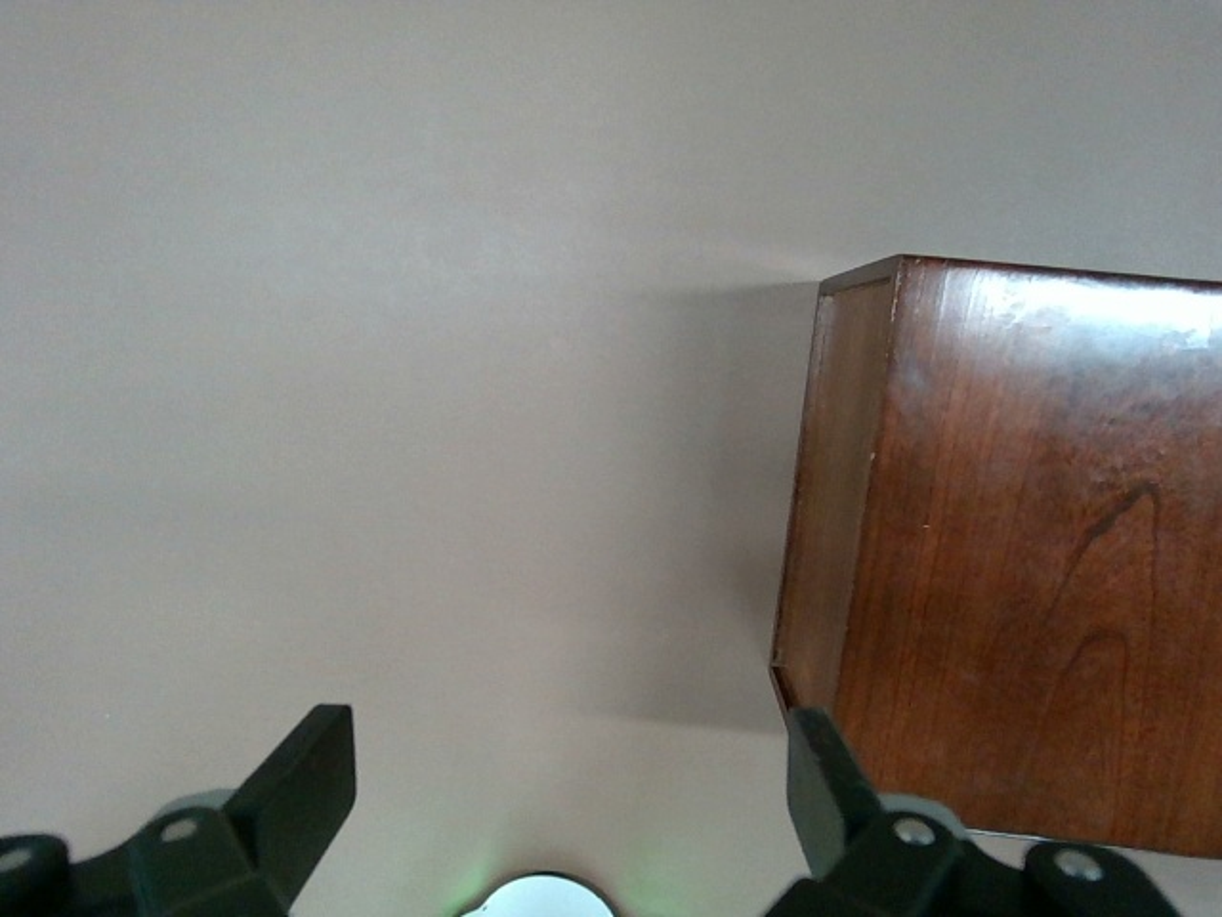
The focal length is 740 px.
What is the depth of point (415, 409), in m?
0.649
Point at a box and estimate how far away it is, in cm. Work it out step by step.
Pixel: (1011, 554)
Opposite edges: (989, 828), (1039, 271)
Span in pixels = sqrt((1039 - 989)**2 + (828 - 271)**2) = 559 px
True span ~ 33.6 cm
Depth = focal length * true span / span in pixels = 740 * 33.6 / 559 = 44.5 cm
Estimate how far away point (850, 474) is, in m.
0.461
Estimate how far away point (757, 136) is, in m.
0.594
